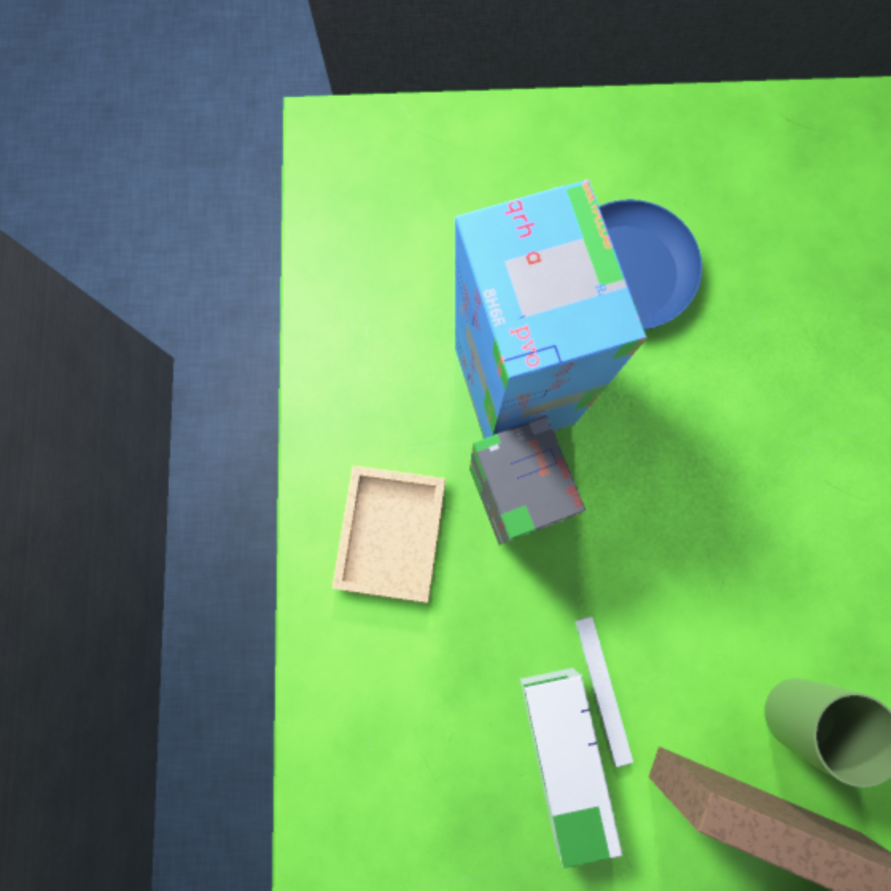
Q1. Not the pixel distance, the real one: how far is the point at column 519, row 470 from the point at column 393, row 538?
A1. 13 cm.

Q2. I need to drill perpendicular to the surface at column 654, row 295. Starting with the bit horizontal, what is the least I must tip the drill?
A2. 90°.

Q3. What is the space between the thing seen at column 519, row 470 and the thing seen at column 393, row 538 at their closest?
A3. 2 cm.

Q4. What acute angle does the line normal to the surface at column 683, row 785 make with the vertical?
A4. 90°.

